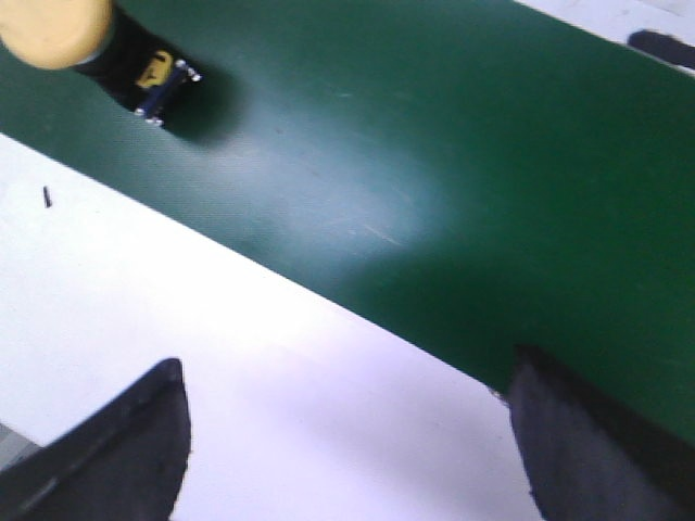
| L/R of the yellow button w.r.t. gripper | left |
| the yellow button depth from viewpoint (centimetres) | 15.1 |
